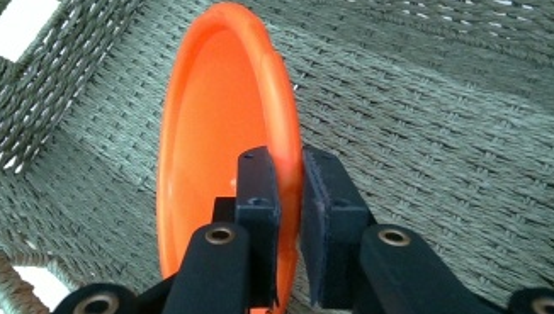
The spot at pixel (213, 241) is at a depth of 6.9 centimeters.
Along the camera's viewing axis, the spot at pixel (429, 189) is 22.6 centimeters out.
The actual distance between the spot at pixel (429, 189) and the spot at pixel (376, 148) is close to 3.9 centimeters.
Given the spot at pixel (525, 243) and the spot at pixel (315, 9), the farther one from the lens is the spot at pixel (315, 9).
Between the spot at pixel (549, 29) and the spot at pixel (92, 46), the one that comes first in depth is the spot at pixel (549, 29).
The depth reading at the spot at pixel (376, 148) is 24.2 centimeters.
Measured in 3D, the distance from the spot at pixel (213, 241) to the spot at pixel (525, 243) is 20.1 centimeters.
